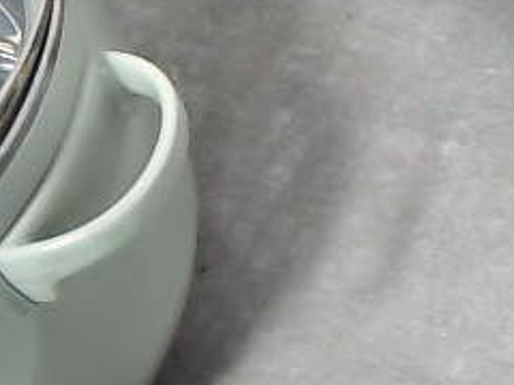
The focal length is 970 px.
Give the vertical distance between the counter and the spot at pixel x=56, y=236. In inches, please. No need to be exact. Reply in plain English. It's 4 in up.
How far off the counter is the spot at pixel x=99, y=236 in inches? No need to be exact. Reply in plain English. It's 5 in up.
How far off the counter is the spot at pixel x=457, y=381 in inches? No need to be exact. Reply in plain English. It's 0 in up.
